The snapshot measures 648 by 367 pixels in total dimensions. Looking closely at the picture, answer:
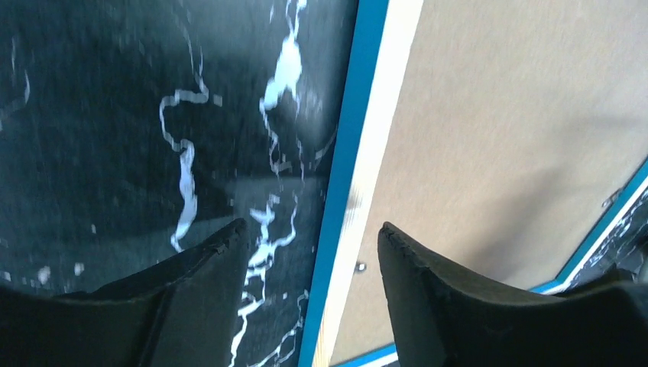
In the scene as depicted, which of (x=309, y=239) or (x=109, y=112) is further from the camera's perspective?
(x=309, y=239)

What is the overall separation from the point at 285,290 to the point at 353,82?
0.132m

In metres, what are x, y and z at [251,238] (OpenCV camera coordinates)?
(-0.035, 0.027, 0.170)

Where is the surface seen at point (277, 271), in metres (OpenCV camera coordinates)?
(-0.024, 0.049, 0.192)

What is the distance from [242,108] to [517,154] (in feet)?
0.594

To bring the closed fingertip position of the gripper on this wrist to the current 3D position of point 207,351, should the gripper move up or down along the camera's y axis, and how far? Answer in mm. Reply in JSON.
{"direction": "down", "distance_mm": 30}

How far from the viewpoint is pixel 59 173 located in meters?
0.116

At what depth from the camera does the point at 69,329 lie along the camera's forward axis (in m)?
0.047

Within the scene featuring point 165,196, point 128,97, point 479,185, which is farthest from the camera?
point 479,185

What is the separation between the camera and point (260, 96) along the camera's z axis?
131 millimetres

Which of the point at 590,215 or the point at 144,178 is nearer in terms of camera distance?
the point at 144,178

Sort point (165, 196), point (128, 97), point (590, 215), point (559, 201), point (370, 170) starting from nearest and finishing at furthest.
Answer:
1. point (128, 97)
2. point (165, 196)
3. point (370, 170)
4. point (559, 201)
5. point (590, 215)

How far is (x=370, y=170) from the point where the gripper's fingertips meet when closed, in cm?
4.1

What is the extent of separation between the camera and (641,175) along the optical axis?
0.322 metres

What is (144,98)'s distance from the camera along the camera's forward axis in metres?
0.114

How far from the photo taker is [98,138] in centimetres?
11.5

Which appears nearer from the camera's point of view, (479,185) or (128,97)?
(128,97)

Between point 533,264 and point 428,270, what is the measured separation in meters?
0.321

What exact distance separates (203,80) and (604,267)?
0.621m

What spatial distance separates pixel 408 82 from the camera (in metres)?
0.146

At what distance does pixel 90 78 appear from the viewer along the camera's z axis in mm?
104

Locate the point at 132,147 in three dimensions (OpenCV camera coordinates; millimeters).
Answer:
(-69, -15, 121)

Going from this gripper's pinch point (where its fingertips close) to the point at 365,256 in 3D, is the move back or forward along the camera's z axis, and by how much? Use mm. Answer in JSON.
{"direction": "forward", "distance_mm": 54}

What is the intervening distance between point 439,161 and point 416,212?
0.035 metres

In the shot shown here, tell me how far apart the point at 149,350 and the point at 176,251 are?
0.324ft

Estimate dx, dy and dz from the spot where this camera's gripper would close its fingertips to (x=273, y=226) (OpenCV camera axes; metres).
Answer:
(-0.021, 0.003, 0.023)

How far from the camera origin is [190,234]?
0.502ft
